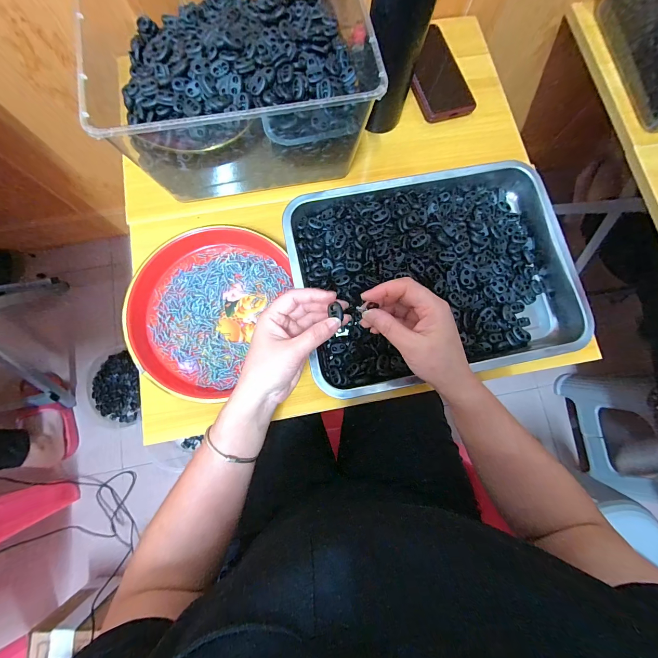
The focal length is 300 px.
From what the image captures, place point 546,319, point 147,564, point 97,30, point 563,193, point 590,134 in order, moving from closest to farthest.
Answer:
point 147,564
point 546,319
point 97,30
point 590,134
point 563,193

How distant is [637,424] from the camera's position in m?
0.980

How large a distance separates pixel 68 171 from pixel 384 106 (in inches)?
30.17

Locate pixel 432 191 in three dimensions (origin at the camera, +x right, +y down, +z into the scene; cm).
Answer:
(14.5, -19.4, 42.5)

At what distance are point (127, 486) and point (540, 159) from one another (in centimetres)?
169.0

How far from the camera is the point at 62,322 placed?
965mm

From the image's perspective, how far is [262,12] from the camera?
0.401 meters

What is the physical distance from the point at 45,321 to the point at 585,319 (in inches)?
51.81

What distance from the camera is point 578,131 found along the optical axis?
36.53 inches

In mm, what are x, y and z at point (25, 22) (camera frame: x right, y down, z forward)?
(-471, -477, 464)

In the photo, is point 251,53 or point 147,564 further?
point 251,53

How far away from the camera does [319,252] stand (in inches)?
15.81

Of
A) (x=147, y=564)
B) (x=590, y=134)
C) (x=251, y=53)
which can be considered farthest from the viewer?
(x=590, y=134)

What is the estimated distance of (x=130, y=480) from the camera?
844 mm

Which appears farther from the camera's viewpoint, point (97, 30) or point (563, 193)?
point (563, 193)

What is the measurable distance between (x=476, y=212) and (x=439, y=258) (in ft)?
0.419

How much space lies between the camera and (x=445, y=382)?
0.279 metres

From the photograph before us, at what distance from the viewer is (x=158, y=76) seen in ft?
1.162

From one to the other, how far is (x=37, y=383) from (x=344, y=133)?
94.8cm

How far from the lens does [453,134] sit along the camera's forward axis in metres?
0.484

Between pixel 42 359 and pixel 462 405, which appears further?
pixel 42 359

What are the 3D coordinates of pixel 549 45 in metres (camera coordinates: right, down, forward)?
(0.480, -0.617, 0.660)

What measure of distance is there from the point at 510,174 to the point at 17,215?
1133mm
